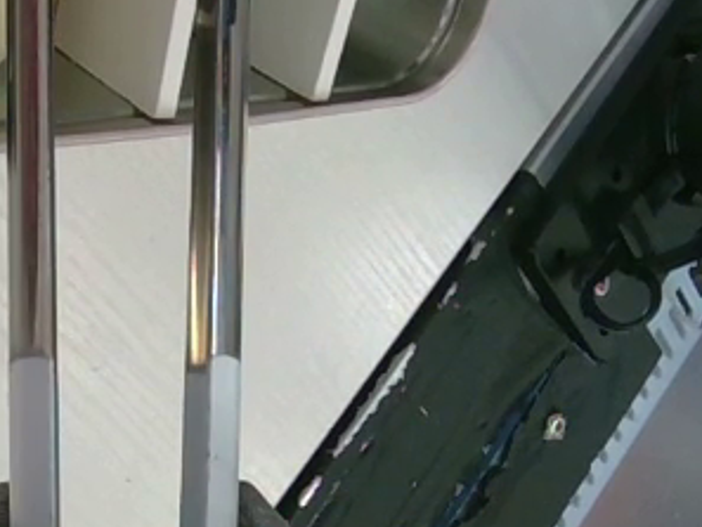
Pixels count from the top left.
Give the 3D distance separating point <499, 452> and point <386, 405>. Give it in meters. 0.061 m.
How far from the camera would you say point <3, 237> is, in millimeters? 251 mm.
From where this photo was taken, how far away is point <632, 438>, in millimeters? 441 mm.
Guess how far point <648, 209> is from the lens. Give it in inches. 16.2 in.
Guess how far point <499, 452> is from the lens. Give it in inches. 15.2 in.
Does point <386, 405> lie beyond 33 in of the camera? No.
